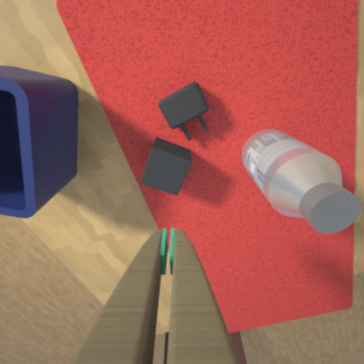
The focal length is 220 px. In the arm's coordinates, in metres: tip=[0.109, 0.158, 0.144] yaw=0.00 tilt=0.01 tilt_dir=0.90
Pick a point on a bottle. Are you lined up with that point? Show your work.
Bottle: pixel (300, 181)
Going straight down, the gripper lands at: (173, 181)
Offset right in the picture ≈ 0.088 m
Offset up in the picture ≈ 0.025 m
Picture right, in the arm's axes = (cos(yaw), sin(yaw)) = (cos(0.00), sin(0.00)) = (1.000, 0.000)
Picture up, in the arm's axes = (-sin(yaw), cos(yaw)) = (0.000, 1.000)
Move = offset right * picture right + offset up * picture up = 0.088 * (1.000, 0.000) + 0.025 * (0.000, 1.000) = (0.088, 0.025) m
Target = tip + move = (0.109, 0.158) + (0.088, 0.025) = (0.197, 0.183) m
Length of the move = sqrt(0.088^2 + 0.025^2) = 0.091 m
Lined up (within 0.02 m)? 0.091 >= 0.02, so no
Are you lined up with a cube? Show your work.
Cube: pixel (166, 166)
Going straight down, the gripper lands at: (173, 181)
Offset right in the picture ≈ -0.006 m
Offset up in the picture ≈ 0.016 m
Picture right, in the arm's axes = (cos(yaw), sin(yaw)) = (cos(0.00), sin(0.00)) = (1.000, 0.000)
Picture up, in the arm's axes = (-sin(yaw), cos(yaw)) = (0.000, 1.000)
Move = offset right * picture right + offset up * picture up = -0.006 * (1.000, 0.000) + 0.016 * (0.000, 1.000) = (-0.006, 0.016) m
Target = tip + move = (0.109, 0.158) + (-0.006, 0.016) = (0.103, 0.174) m
Length of the move = sqrt((-0.006)^2 + 0.016^2) = 0.017 m
Lined up (within 0.02 m)? 0.017 < 0.02, so yes
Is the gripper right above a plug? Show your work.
Plug: pixel (185, 107)
Going straight down, the gripper lands at: (173, 181)
Offset right in the picture ≈ 0.012 m
Offset up in the picture ≈ 0.066 m
Picture right, in the arm's axes = (cos(yaw), sin(yaw)) = (cos(0.00), sin(0.00)) = (1.000, 0.000)
Picture up, in the arm's axes = (-sin(yaw), cos(yaw)) = (0.000, 1.000)
Move = offset right * picture right + offset up * picture up = 0.012 * (1.000, 0.000) + 0.066 * (0.000, 1.000) = (0.012, 0.066) m
Target = tip + move = (0.109, 0.158) + (0.012, 0.066) = (0.121, 0.224) m
Length of the move = sqrt(0.012^2 + 0.066^2) = 0.067 m
Lined up (within 0.02 m)? 0.067 >= 0.02, so no
